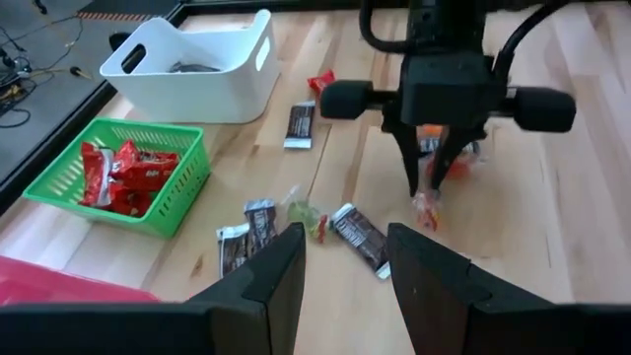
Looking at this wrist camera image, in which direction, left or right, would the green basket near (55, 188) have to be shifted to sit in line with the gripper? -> right
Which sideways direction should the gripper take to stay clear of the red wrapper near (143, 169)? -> right
